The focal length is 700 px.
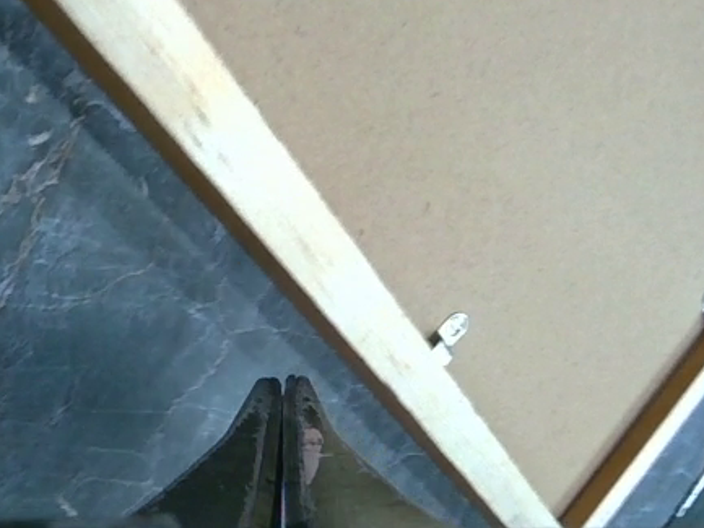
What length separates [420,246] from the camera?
0.587 ft

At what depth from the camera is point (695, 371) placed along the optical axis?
283 millimetres

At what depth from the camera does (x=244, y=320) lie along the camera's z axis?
15.8cm

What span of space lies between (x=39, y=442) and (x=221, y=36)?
0.087 metres

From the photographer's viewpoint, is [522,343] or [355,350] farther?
[522,343]

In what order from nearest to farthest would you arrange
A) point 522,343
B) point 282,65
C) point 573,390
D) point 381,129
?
point 282,65
point 381,129
point 522,343
point 573,390

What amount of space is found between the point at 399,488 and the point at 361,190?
0.332 ft

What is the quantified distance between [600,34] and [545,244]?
58 mm

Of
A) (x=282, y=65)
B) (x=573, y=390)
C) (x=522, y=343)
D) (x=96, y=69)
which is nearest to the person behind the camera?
(x=96, y=69)

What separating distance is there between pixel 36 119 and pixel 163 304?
1.77 inches

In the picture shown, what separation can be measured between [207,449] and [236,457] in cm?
7.3

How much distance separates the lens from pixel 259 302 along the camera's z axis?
0.524ft

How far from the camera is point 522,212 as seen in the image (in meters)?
0.199

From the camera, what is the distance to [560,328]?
22.6cm

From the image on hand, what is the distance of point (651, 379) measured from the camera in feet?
0.896

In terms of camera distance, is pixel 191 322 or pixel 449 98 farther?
pixel 449 98

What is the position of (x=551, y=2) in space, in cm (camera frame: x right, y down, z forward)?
(4.9, -6.5, 18.2)

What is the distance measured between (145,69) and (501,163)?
10.4 cm

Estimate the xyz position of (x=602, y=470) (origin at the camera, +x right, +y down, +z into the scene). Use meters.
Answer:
(0.093, 0.077, 0.267)

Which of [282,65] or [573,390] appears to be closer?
[282,65]

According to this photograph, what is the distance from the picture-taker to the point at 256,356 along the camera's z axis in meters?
0.164

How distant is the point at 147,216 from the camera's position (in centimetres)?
13.6

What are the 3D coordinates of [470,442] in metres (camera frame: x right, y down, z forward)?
(0.031, 0.048, 0.190)
